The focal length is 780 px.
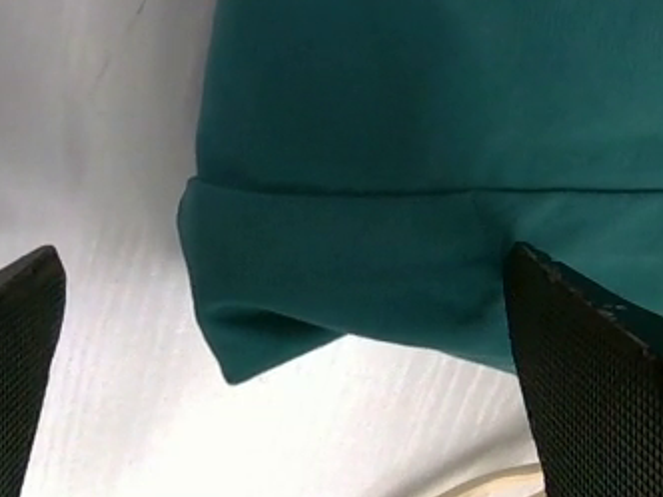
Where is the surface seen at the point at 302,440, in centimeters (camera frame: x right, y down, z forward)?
(-0.8, 4.8, 19.7)

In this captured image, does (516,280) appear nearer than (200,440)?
Yes

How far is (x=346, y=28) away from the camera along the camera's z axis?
0.463 ft

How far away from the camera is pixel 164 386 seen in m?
0.180

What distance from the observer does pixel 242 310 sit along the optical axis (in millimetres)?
154

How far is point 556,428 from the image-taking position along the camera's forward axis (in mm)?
125

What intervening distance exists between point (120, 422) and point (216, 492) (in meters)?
0.032

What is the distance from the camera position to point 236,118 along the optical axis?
14.5 cm

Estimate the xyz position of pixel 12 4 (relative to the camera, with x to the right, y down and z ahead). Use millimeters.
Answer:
(-62, -46, 142)

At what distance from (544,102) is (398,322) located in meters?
0.052

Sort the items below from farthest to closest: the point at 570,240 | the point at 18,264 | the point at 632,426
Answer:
1. the point at 570,240
2. the point at 18,264
3. the point at 632,426

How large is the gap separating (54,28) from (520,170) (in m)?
0.096

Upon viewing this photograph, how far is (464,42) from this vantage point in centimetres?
14.5

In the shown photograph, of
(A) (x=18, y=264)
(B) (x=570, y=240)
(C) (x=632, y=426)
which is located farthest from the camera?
(B) (x=570, y=240)

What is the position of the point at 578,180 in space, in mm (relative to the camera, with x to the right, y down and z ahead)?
(50, -14, 161)

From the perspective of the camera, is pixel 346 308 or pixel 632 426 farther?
pixel 346 308

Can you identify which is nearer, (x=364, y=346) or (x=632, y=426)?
(x=632, y=426)

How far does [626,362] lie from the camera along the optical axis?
3.91 inches

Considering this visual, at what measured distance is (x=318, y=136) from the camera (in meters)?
0.148

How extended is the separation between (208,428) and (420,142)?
0.284ft

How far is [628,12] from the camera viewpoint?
0.497ft

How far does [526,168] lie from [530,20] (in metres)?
0.029

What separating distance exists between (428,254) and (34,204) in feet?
0.265
